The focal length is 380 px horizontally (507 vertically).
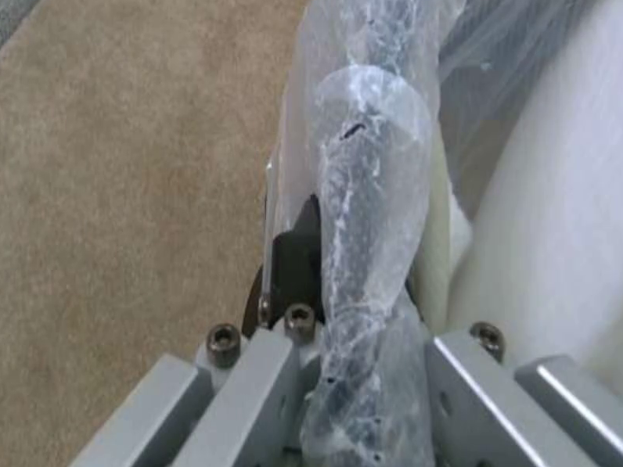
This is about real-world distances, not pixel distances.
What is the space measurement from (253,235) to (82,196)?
201 mm

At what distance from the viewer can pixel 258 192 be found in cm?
48.3

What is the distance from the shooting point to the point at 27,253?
0.388 meters

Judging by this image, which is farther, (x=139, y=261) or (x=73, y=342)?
(x=139, y=261)

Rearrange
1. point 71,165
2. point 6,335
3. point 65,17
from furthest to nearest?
point 65,17 → point 71,165 → point 6,335

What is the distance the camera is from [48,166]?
430 mm

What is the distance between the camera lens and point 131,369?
0.373 meters

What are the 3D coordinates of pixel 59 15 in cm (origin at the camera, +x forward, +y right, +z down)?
(51.9, -36.1, -23.4)

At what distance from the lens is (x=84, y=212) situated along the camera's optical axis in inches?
16.50

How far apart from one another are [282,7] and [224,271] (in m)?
0.372

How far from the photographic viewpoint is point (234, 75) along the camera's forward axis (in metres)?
0.546

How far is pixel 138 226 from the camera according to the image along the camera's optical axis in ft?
1.408

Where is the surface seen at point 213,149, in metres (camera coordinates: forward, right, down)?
(0.490, -0.129, -0.082)

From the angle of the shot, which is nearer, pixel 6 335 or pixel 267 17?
pixel 6 335

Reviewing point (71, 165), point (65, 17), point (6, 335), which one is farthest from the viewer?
point (65, 17)

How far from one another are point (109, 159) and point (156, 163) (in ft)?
0.184

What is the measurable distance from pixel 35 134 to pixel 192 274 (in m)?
0.236

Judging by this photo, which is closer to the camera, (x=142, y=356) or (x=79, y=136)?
(x=142, y=356)

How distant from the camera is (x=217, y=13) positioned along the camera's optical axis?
586 mm

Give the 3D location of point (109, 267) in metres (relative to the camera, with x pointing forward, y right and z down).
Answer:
(0.404, -0.221, 0.028)

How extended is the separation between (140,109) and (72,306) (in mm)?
210

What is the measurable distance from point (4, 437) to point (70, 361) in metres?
0.068

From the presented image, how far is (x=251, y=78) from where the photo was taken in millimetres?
551
